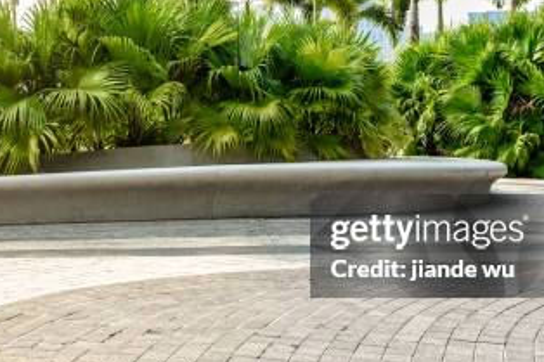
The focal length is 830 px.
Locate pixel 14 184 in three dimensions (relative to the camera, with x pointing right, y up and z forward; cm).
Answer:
(-277, -4, 878)

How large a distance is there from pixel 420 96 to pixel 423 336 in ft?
50.2

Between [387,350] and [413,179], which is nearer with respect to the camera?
[387,350]

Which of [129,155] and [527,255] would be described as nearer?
[527,255]

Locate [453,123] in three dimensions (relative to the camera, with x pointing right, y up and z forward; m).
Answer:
(3.81, 1.22, 17.80)

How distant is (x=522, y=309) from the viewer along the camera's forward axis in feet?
17.5

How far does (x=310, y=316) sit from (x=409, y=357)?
3.11ft

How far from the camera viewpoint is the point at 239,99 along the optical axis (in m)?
10.1

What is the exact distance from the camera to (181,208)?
930 centimetres

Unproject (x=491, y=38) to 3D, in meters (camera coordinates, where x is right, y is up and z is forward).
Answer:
(4.65, 3.03, 17.86)

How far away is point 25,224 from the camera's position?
9047 millimetres

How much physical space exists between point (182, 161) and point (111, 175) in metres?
1.15

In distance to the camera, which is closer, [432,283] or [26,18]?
[432,283]

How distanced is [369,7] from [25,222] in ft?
136

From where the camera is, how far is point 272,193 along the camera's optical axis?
9.41 m

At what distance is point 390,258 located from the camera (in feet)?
22.9

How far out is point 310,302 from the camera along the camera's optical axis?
18.0ft

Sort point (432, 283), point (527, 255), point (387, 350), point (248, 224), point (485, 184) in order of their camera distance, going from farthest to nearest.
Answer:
point (485, 184) → point (248, 224) → point (527, 255) → point (432, 283) → point (387, 350)

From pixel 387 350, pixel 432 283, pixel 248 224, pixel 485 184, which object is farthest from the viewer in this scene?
pixel 485 184

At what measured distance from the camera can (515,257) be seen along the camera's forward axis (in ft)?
24.0

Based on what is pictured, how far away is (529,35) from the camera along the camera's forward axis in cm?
1780

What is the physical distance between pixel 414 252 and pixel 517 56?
10767 mm

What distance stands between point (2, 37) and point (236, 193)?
347 centimetres
